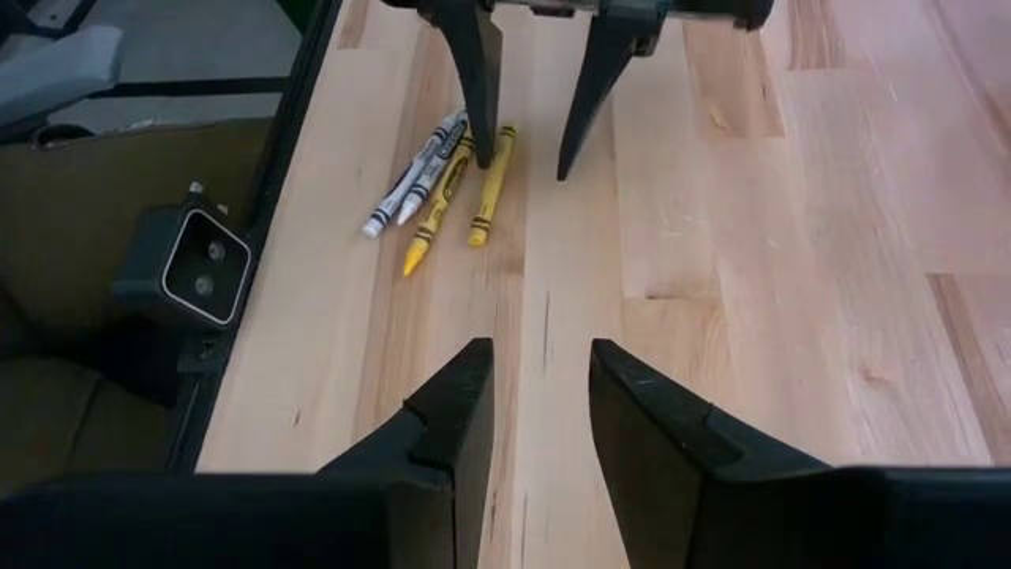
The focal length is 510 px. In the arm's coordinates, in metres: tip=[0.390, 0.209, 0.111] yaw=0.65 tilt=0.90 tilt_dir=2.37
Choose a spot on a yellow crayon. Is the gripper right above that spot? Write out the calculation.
Yellow crayon: pixel (507, 133)
Going straight down, the gripper lands at: (579, 465)
Error right in the image ≈ -0.026 m
Error up in the image ≈ 0.173 m
Image right, in the arm's axes = (cos(yaw), sin(yaw)) = (cos(0.65), sin(0.65)) = (0.796, 0.605)
Image up, in the arm's axes = (-sin(yaw), cos(yaw)) = (-0.605, 0.796)
Move = error right · image right + error up · image up = -0.026 · (0.796, 0.605) + 0.173 · (-0.605, 0.796) = (-0.125, 0.122) m
New position = tip + move = (0.390, 0.209) + (-0.125, 0.122) = (0.265, 0.331) m
Length of the move = √((-0.125)² + 0.122²) = 0.175 m
Lined up (within 0.02 m)? 0.175 ≥ 0.02, so no
